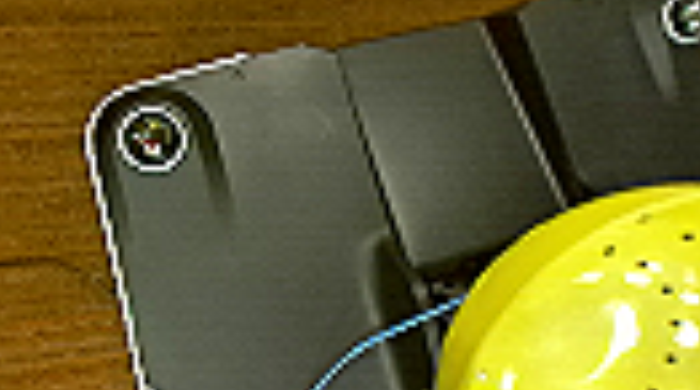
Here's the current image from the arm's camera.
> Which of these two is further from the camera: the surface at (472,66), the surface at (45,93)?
That's the surface at (45,93).
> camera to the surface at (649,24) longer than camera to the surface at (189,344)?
yes
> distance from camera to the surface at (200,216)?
0.408 m from the camera.
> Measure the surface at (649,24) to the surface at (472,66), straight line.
Straight line: 0.188 m.
